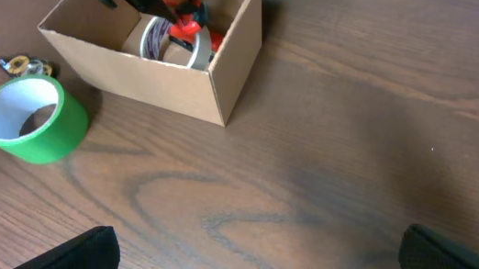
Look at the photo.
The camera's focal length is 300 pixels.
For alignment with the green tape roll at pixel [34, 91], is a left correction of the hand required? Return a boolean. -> true
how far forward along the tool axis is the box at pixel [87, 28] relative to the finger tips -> 29.8 centimetres
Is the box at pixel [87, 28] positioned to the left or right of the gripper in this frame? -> left
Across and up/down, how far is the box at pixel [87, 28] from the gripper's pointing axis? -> left 20.2 centimetres, up 4.5 centimetres
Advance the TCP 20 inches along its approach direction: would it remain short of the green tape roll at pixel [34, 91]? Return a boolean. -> false
